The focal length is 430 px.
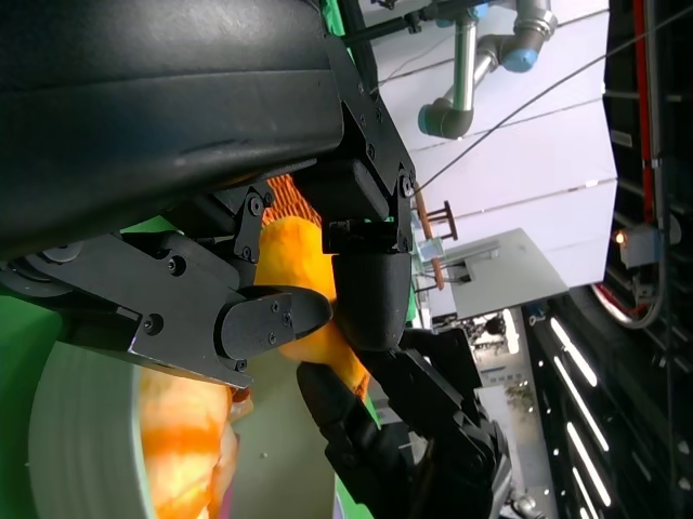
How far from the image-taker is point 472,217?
6.938 feet

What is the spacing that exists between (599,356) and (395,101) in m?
4.78

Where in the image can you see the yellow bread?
(298, 254)

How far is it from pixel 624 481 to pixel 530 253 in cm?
543.6

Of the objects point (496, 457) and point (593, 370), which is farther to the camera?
point (593, 370)

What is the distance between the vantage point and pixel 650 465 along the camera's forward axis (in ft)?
16.74

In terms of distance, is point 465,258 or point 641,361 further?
point 641,361

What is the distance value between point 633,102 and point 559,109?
7.495 feet

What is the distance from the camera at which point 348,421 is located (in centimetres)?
25.1

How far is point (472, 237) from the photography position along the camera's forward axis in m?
2.17

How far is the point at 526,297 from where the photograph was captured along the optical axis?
136.2cm

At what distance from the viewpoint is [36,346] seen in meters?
0.20

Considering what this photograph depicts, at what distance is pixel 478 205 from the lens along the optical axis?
6.819 feet

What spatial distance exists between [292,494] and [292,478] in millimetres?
10

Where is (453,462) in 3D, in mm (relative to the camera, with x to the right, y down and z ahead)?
(55, 112, 234)

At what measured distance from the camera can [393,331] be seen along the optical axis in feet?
0.55

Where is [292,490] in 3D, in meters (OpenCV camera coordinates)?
(-0.042, 0.157, 0.286)

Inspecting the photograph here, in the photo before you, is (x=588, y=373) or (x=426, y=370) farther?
(x=588, y=373)
